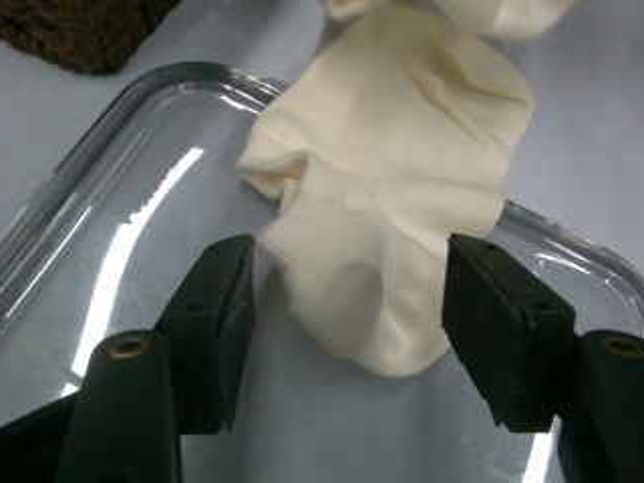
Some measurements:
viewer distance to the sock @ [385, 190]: 13.0 centimetres
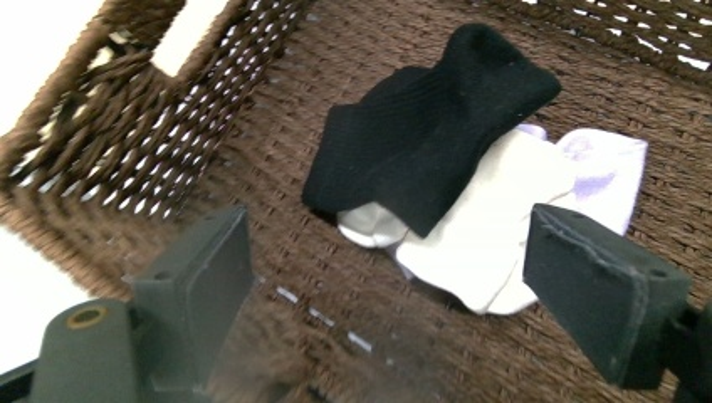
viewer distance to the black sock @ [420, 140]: 15.8 centimetres
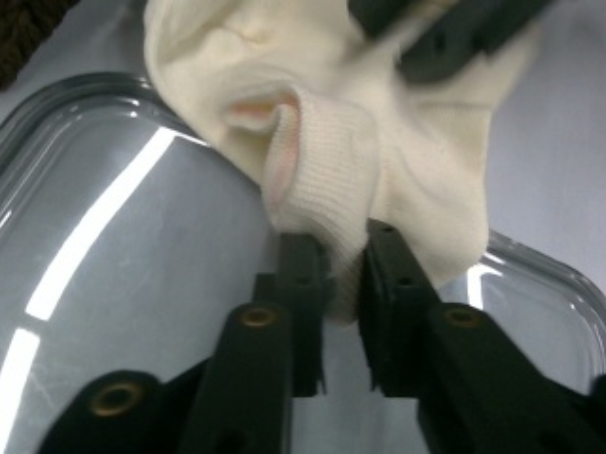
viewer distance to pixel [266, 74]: 10.7 centimetres
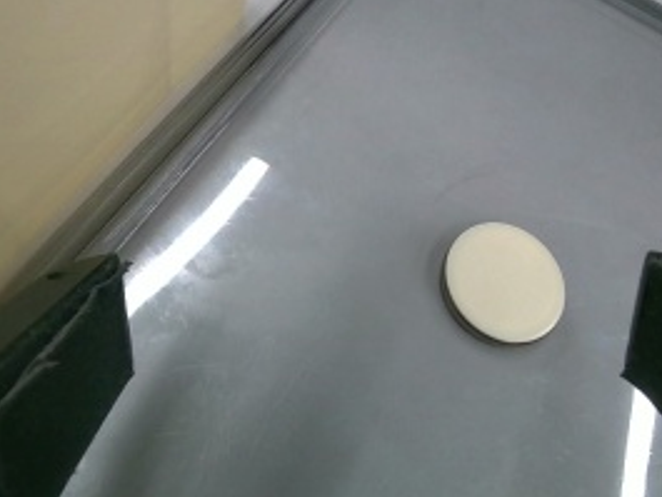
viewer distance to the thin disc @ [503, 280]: 15.0 centimetres
